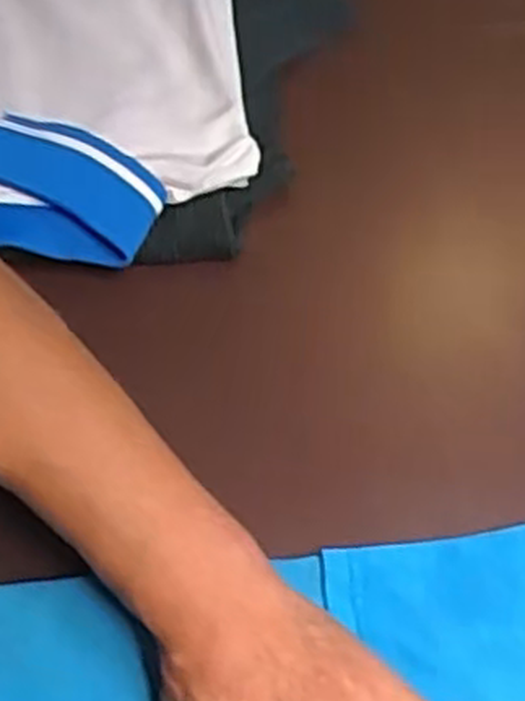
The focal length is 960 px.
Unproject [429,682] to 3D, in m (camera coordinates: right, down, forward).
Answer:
(0.080, 0.157, 0.442)

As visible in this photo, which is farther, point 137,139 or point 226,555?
point 137,139

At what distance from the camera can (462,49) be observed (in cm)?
69.7

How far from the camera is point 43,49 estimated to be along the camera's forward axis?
617mm

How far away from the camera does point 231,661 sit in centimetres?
39.4

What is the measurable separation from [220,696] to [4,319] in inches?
7.10

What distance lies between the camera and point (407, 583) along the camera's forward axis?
1.523 ft

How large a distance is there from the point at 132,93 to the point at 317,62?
139mm

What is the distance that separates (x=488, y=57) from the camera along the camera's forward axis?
698 millimetres

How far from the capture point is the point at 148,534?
395 millimetres

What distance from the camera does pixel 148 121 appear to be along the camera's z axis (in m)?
0.579

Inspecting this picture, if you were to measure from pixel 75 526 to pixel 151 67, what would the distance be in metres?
0.314

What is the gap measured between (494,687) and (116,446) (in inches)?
8.34

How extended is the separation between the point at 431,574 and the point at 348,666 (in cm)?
7.8

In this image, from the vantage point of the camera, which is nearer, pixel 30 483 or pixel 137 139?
pixel 30 483

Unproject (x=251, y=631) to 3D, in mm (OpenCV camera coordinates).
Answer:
(-5, 120, 400)

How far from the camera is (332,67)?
0.662 meters

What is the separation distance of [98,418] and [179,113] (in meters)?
0.247

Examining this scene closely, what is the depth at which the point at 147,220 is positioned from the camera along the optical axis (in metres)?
0.550

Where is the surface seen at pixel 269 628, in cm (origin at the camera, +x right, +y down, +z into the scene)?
(0.3, 12.0, 40.4)
